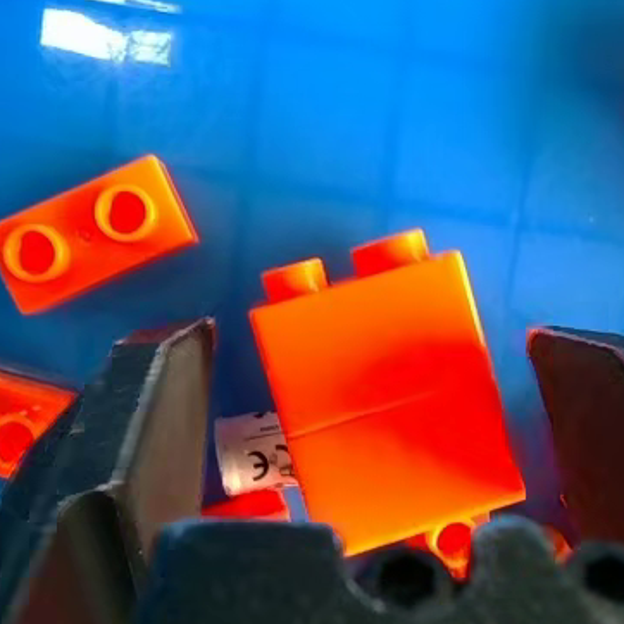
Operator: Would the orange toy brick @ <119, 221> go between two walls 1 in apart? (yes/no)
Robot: yes
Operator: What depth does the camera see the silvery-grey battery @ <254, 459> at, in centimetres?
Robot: Estimated at 11 cm.
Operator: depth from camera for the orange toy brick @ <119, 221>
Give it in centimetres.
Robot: The depth is 11 cm.
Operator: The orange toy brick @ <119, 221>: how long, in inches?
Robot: 1 in or so.
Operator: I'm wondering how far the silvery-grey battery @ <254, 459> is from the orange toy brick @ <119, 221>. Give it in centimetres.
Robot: It's about 4 cm.
